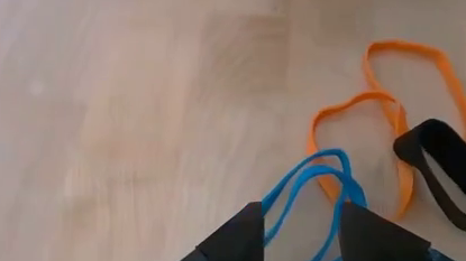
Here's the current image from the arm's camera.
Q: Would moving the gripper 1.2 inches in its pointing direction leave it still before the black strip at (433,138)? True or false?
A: true
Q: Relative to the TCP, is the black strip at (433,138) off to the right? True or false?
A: true
